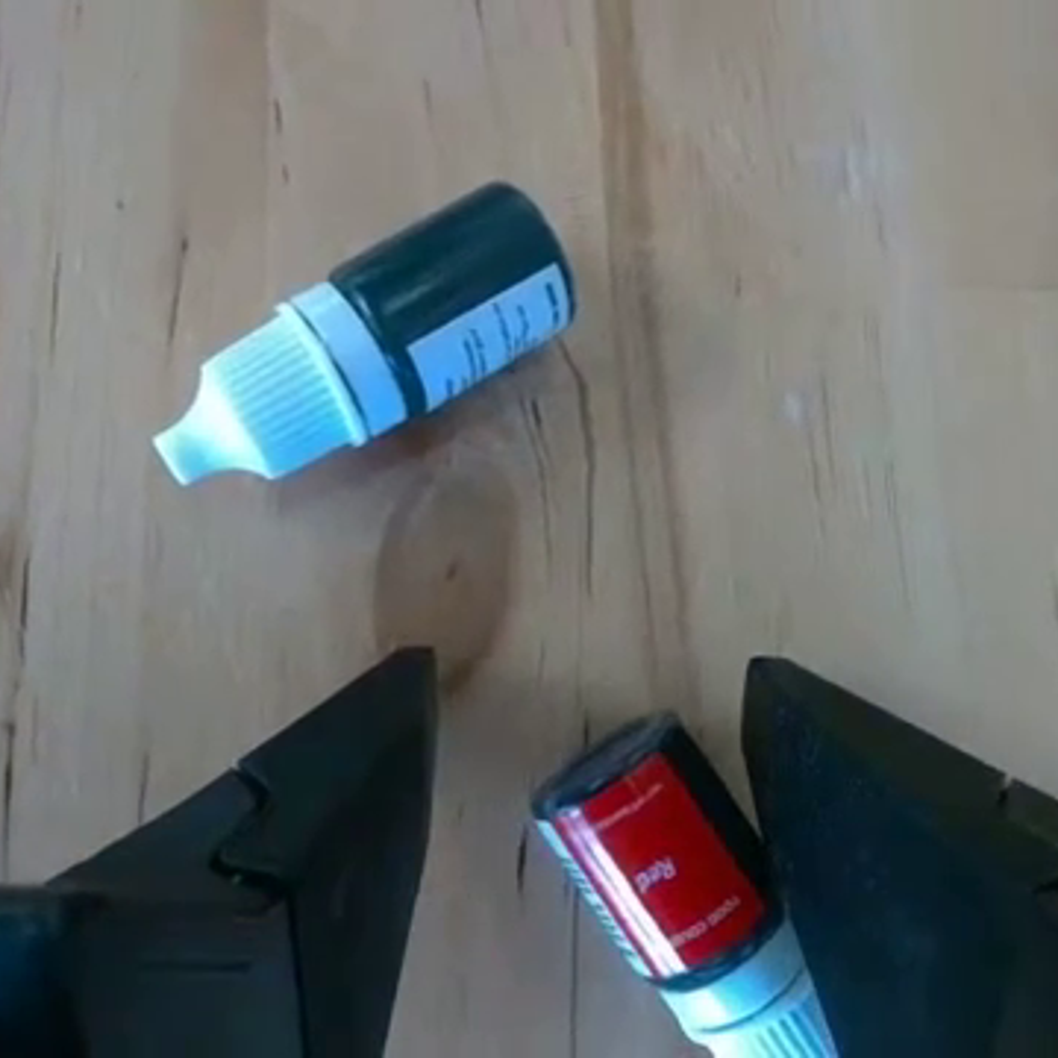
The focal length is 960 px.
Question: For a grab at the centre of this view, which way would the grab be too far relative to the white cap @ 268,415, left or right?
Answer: right

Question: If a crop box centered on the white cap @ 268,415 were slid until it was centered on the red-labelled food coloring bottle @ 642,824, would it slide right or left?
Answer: right

